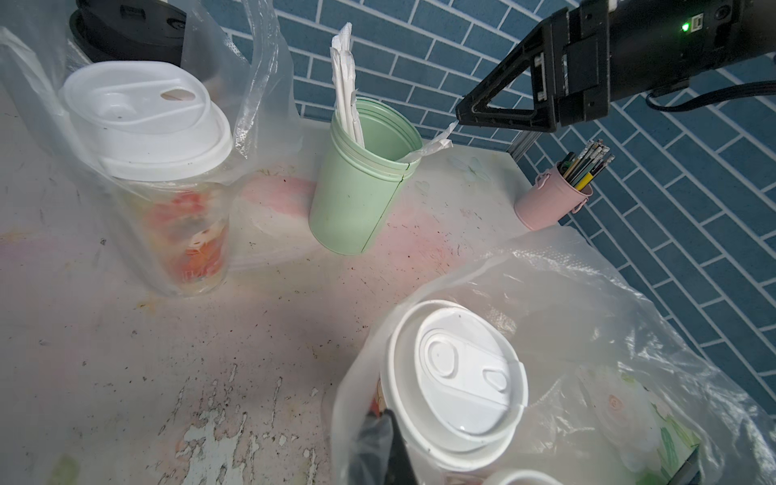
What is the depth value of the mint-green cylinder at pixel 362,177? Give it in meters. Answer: About 0.294 m.
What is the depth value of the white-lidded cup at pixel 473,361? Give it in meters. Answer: About 0.120 m.
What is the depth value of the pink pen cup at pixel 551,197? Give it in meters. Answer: About 0.574 m.
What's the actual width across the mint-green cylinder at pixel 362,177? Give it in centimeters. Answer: About 9.8 cm.
